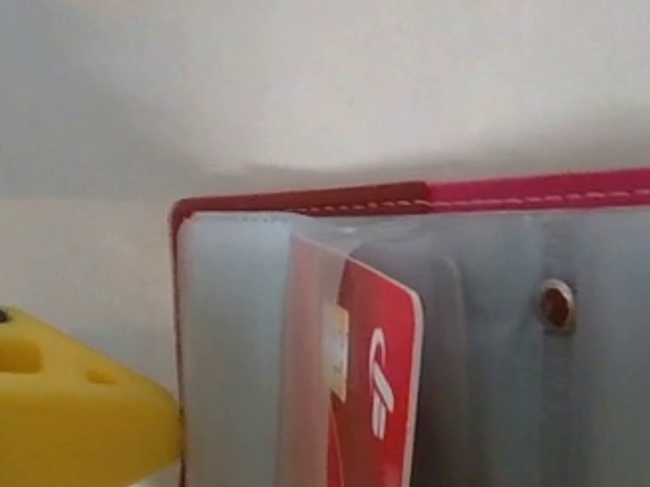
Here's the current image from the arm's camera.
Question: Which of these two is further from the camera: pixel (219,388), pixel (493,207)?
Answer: pixel (219,388)

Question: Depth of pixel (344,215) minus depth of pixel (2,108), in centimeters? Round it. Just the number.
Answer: -10

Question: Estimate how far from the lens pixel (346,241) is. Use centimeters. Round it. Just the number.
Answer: 11

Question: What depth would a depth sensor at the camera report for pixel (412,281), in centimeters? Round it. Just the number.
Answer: 10

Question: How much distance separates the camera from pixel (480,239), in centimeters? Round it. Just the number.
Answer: 10

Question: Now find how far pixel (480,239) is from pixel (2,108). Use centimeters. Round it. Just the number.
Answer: 16

